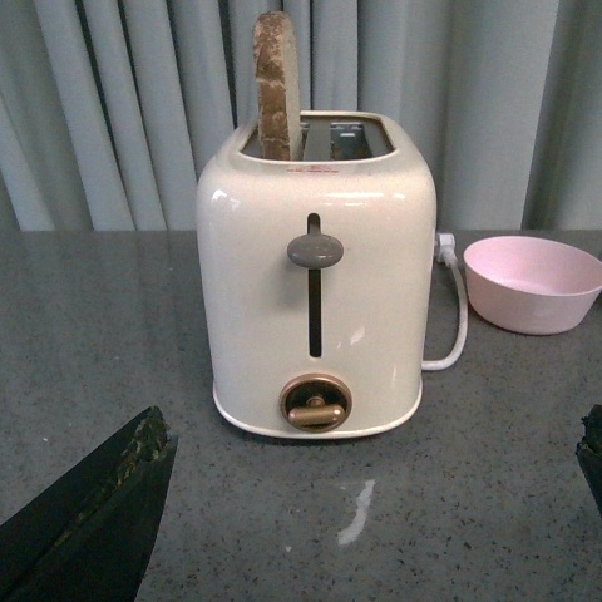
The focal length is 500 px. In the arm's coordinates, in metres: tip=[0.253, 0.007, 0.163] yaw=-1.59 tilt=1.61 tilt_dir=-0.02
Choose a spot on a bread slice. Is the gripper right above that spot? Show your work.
Bread slice: at (275, 85)
Spot straight below the gripper: below the image
Error right in the image ≈ -0.035 m
Error up in the image ≈ 0.228 m
Image right, in the arm's axes = (cos(yaw), sin(yaw)) = (cos(-1.59), sin(-1.59)) = (-0.019, -1.000)
Image up, in the arm's axes = (-sin(yaw), cos(yaw)) = (1.000, -0.019)
Move = error right · image right + error up · image up = -0.035 · (-0.019, -1.000) + 0.228 · (1.000, -0.019) = (0.229, 0.031) m
Goal = tip + move = (0.253, 0.007) + (0.229, 0.031) = (0.482, 0.038) m
Length of the move = √(0.229² + 0.031²) = 0.231 m
Lined up (within 0.02 m)? 0.231 ≥ 0.02, so no
